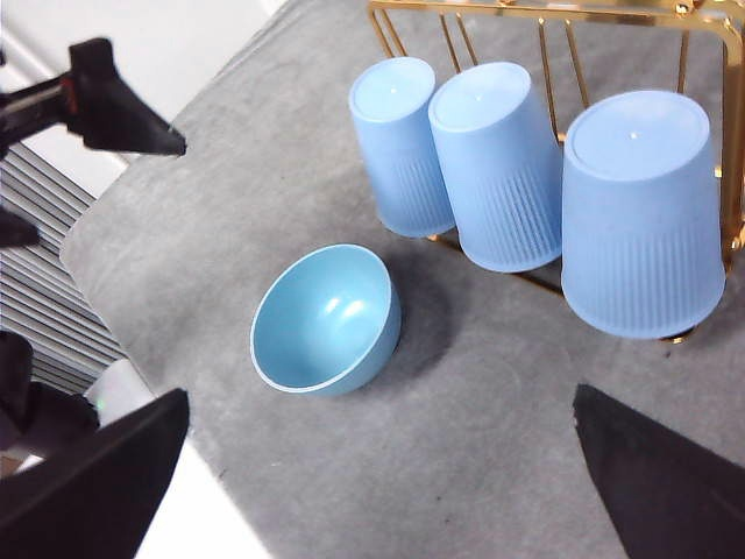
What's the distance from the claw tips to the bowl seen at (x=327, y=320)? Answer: 30.8 centimetres.
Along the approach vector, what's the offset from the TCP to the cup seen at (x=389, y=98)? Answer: 23.7 centimetres.
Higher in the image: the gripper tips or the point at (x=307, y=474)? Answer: The gripper tips.
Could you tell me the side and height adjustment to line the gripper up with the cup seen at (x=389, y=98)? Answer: 0.4 centimetres right and 5.8 centimetres up.
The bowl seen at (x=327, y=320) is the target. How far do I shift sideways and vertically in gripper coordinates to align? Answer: 4.4 centimetres left and 11.5 centimetres down.
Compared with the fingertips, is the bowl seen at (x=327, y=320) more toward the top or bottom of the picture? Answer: Top.
